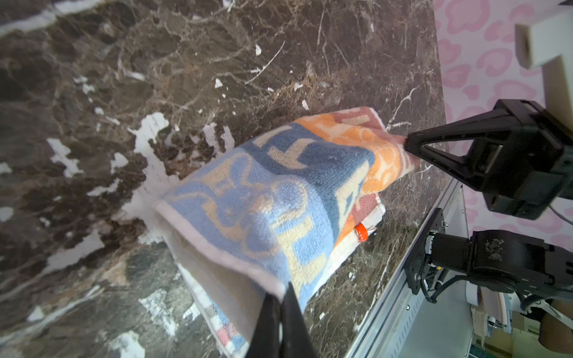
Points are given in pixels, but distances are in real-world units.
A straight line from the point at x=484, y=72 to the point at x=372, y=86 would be 16.5in long.
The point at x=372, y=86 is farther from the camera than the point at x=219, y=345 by 5.3in.
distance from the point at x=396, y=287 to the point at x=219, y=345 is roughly 12.7in
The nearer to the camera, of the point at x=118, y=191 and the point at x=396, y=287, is the point at x=118, y=191.
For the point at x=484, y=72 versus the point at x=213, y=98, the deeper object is the point at x=484, y=72.
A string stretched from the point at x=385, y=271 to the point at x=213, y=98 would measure 13.7in.
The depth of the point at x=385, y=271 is 13.0in.
